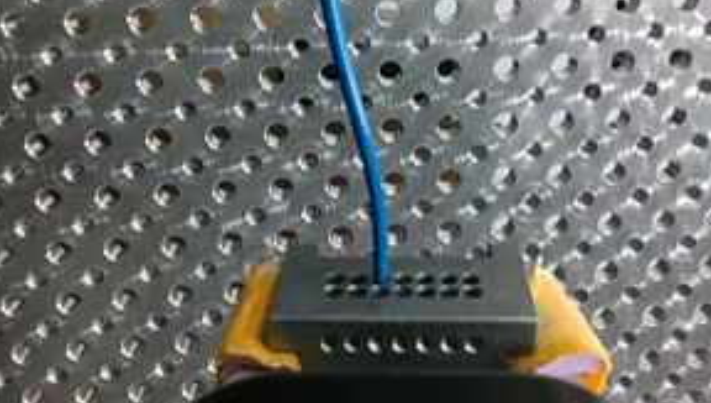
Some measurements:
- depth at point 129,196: 26.6 centimeters
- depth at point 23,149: 25.9 centimeters
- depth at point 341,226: 27.2 centimeters
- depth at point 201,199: 26.6 centimeters
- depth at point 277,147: 26.0 centimeters
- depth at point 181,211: 26.8 centimeters
